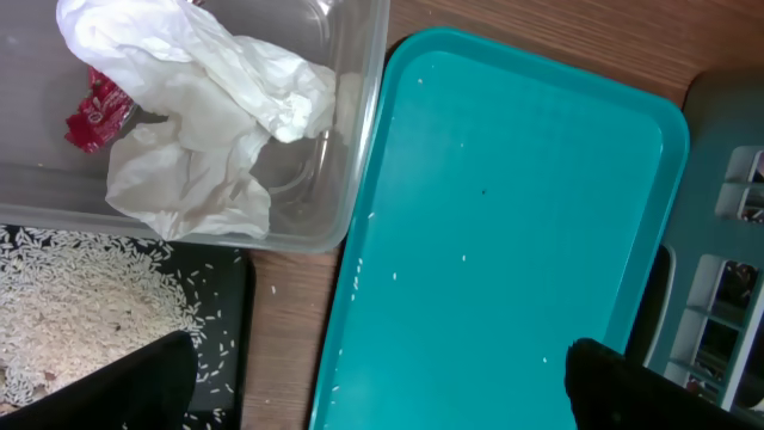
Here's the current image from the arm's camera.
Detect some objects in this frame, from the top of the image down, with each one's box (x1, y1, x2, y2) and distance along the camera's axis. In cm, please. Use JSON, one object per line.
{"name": "clear plastic container", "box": [0, 0, 389, 252], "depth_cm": 26.0}
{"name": "crumpled white tissue", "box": [56, 0, 335, 240], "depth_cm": 23.6}
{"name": "teal plastic tray", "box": [310, 30, 689, 430], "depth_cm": 34.7}
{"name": "red candy wrapper", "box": [64, 67, 134, 153], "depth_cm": 24.7}
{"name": "gray plastic basket", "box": [647, 69, 764, 424], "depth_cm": 34.0}
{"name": "white rice pile", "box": [0, 226, 204, 406], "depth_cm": 28.1}

